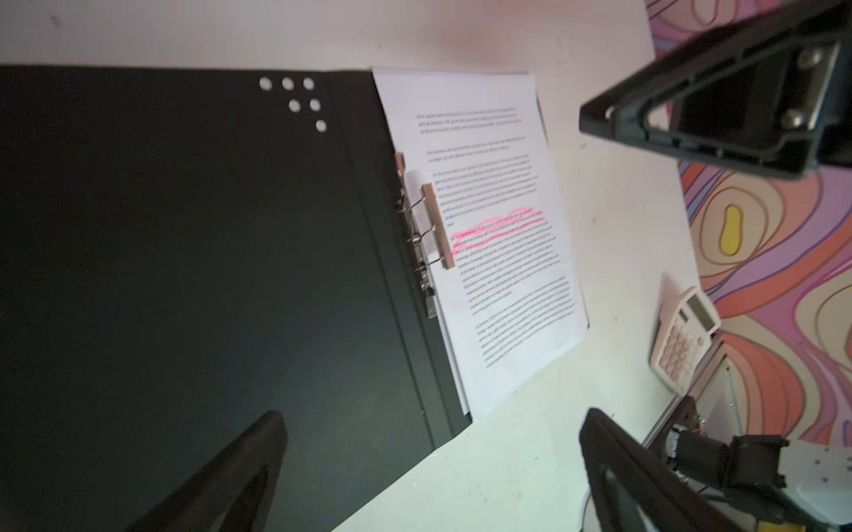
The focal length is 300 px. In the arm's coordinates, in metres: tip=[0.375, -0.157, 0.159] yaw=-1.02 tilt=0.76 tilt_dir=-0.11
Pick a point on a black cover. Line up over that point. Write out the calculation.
Black cover: at (211, 292)
Spot straight below the gripper: (323, 357)
Gap right in the picture ≈ -0.070 m
Gap up in the picture ≈ 0.043 m
Picture right, in the arm's axes = (cos(yaw), sin(yaw)) = (cos(-1.02), sin(-1.02)) = (0.523, -0.852)
Picture up, in the arm's axes = (-sin(yaw), cos(yaw)) = (0.852, 0.523)
Move = gap right × picture right + gap up × picture up = -0.070 × (0.523, -0.852) + 0.043 × (0.852, 0.523) = (0.000, 0.082) m
Target = tip + move = (0.375, -0.157) + (0.000, 0.082) = (0.375, -0.075) m
Distance to move = √(0.000² + 0.082²) = 0.082 m
Lined up before the move (within 0.02 m)? 0.082 ≥ 0.02, so no
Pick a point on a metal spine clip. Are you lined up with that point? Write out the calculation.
Metal spine clip: at (404, 205)
Spot straight below the gripper: (323, 357)
Gap right in the picture ≈ 0.062 m
Gap up in the picture ≈ 0.114 m
Picture right, in the arm's axes = (cos(yaw), sin(yaw)) = (cos(-1.02), sin(-1.02)) = (0.523, -0.852)
Picture up, in the arm's axes = (-sin(yaw), cos(yaw)) = (0.852, 0.523)
Move = gap right × picture right + gap up × picture up = 0.062 × (0.523, -0.852) + 0.114 × (0.852, 0.523) = (0.130, 0.007) m
Target = tip + move = (0.375, -0.157) + (0.130, 0.007) = (0.505, -0.150) m
Distance to move = √(0.130² + 0.007²) = 0.130 m
Lined up (within 0.02 m)? 0.130 ≥ 0.02, so no
